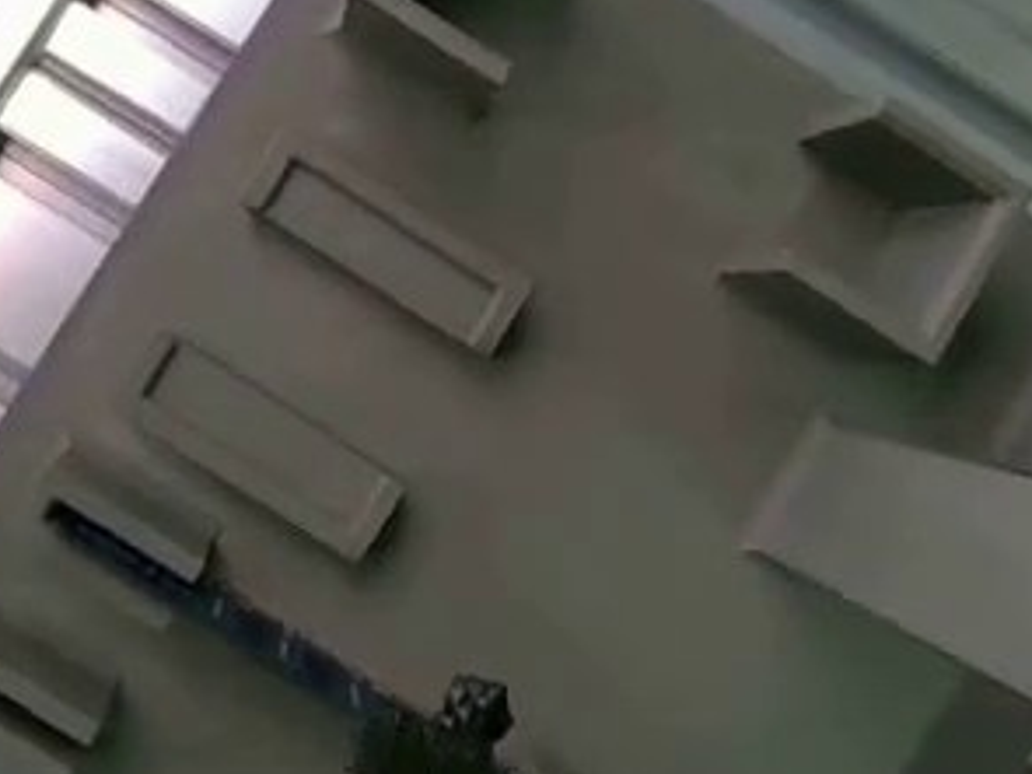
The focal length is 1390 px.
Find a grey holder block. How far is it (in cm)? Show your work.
Position in the image: (904, 222)
Edges: (826, 329), (936, 135)
Size in the image = √((936 − 826)² + (329 − 135)²) = 223 px
True size ≈ 4.1 cm
Depth = focal length × true size / size in the image = 1390 × 4.1 / 223 = 25.6 cm
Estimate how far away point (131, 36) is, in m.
0.293
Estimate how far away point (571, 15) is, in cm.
28.7
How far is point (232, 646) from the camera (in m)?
0.279
